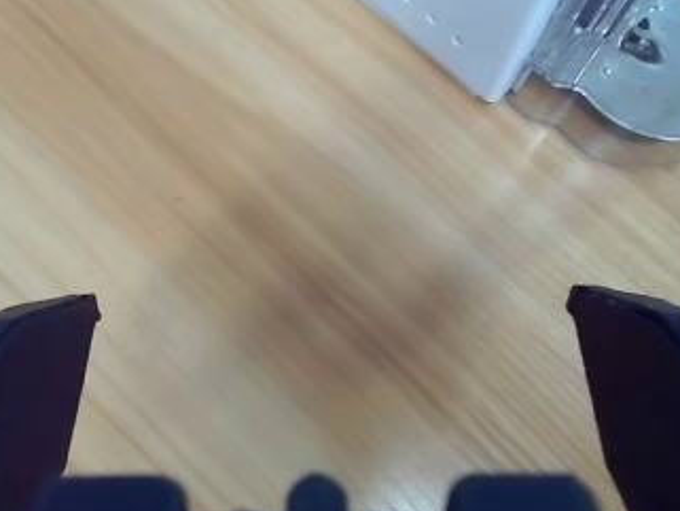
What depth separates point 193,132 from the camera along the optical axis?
24.2 centimetres

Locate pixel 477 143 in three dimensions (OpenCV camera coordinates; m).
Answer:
(0.051, -0.041, 0.242)

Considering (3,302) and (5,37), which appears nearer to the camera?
(3,302)

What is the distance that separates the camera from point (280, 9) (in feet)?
0.835

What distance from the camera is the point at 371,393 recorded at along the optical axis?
0.219 metres

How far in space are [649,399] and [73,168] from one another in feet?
0.699

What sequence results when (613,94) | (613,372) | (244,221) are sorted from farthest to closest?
(244,221)
(613,94)
(613,372)

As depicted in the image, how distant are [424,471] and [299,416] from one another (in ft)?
0.156

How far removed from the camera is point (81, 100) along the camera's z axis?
9.66 inches

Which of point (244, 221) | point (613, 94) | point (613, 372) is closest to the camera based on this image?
point (613, 372)

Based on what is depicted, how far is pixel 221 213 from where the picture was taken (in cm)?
23.5

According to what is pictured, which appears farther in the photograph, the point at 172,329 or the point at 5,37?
the point at 5,37

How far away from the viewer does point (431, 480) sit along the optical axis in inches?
8.36

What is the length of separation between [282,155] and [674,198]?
0.144 meters

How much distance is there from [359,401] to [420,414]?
0.022 meters

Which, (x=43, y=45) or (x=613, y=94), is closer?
(x=613, y=94)

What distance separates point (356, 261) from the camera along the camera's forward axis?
23.1 cm

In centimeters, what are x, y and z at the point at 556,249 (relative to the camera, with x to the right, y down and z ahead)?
(7.8, -0.2, 23.2)

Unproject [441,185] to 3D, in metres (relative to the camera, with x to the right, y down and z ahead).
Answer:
(0.037, -0.025, 0.238)

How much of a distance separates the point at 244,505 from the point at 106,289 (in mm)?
93

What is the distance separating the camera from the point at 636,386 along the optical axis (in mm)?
98

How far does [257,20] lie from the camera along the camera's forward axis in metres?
0.253

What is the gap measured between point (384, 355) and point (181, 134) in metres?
0.113
